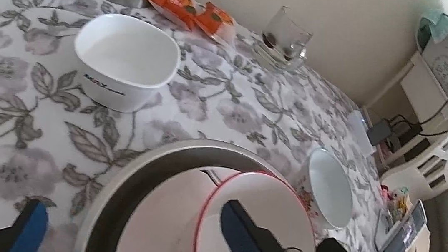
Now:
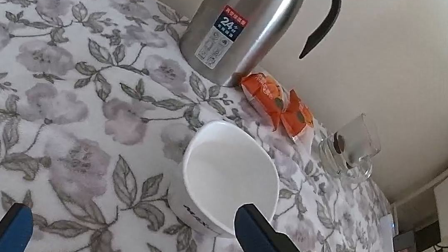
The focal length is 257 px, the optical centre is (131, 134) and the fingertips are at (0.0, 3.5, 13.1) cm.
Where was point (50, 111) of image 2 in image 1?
out of view
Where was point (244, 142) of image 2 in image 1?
[138, 26]
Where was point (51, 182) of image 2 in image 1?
out of view
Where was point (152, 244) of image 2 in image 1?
[70, 122]
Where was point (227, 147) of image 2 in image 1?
[122, 32]
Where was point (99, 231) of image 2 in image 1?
[21, 116]
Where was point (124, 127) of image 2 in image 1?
[41, 44]
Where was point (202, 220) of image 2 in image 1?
[106, 84]
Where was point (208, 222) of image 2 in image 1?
[111, 83]
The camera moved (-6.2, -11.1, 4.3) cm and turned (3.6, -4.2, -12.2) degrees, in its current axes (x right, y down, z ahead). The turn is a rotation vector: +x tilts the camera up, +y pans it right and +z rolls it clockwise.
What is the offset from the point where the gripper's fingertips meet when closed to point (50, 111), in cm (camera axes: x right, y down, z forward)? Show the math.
In image 1: out of view, so can't triangulate
Depth by eye ≈ 26.0 cm
Right of the camera ≈ -8.6 cm
Down from the camera ≈ -2.4 cm
From the fingertips = (right, down, depth) − fingertips = (-8.6, -2.4, 26.0) − (0.0, 3.5, 13.1) = (-8.6, -5.9, 12.9) cm
Between the fingers? no
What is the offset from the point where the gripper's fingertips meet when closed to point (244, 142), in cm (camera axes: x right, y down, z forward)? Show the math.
In image 1: (138, 26)
Lens distortion: too large to triangulate
Depth by eye ≈ 25.3 cm
Right of the camera ≈ 11.9 cm
Down from the camera ≈ 0.8 cm
From the fingertips = (right, down, depth) − fingertips = (11.9, 0.8, 25.3) − (0.0, 3.5, 13.1) = (11.9, -2.7, 12.2) cm
Between the fingers? no
